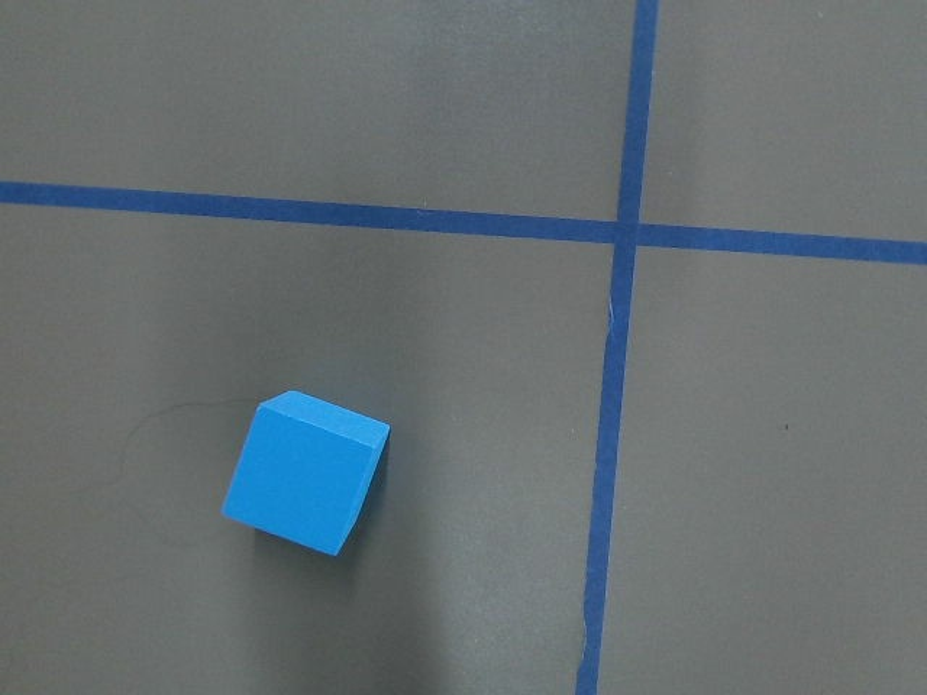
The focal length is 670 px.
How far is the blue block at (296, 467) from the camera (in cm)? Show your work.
Real size: about 5.2 cm
Opposite edges: (244, 448), (365, 492)
Size in pixels = sqrt((365 - 244)^2 + (492 - 448)^2) = 129 px
Distance = focal length * real size / size in pixels = 670 * 5.2 / 129 = 27.0 cm
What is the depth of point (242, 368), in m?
0.321
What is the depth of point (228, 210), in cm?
31.6
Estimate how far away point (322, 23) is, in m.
0.310
